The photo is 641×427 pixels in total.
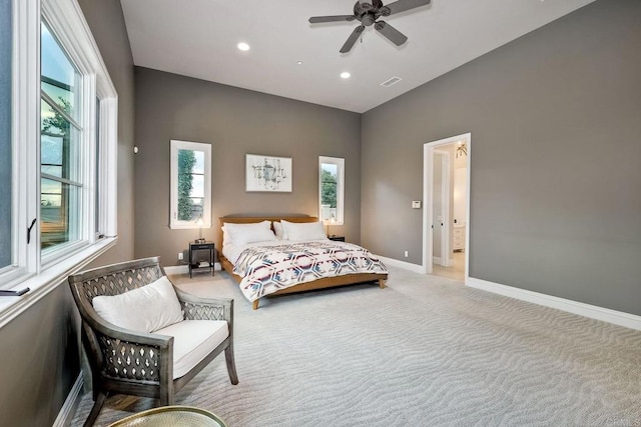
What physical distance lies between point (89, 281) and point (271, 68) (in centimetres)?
405

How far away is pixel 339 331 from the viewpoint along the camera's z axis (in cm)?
273

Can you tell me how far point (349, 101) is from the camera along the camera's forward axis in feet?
19.6

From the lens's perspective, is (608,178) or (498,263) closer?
(608,178)

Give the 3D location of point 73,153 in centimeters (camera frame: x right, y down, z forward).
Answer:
(-193, -47, 220)

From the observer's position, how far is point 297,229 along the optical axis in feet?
17.1

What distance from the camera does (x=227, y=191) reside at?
5281mm

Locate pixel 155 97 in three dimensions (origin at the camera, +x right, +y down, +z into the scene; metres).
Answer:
(-2.77, -1.95, 4.72)

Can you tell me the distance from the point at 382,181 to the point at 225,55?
12.3 ft

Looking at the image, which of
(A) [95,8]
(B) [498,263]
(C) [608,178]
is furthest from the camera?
(B) [498,263]

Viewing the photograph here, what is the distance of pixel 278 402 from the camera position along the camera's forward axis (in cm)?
175

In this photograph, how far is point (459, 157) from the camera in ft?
25.5

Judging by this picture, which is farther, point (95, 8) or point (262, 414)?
point (95, 8)

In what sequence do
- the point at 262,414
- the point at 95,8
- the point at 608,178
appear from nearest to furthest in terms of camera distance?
the point at 262,414
the point at 95,8
the point at 608,178

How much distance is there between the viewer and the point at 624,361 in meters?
2.22

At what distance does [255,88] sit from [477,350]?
5304 mm

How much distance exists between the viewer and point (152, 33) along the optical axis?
12.1 ft

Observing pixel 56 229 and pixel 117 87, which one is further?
pixel 117 87

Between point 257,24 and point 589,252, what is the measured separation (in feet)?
15.3

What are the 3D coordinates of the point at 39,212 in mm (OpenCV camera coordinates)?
(-1330, -5, 1330)

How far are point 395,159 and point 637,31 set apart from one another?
3466 mm

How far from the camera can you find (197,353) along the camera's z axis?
5.20 ft

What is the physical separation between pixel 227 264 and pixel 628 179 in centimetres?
509
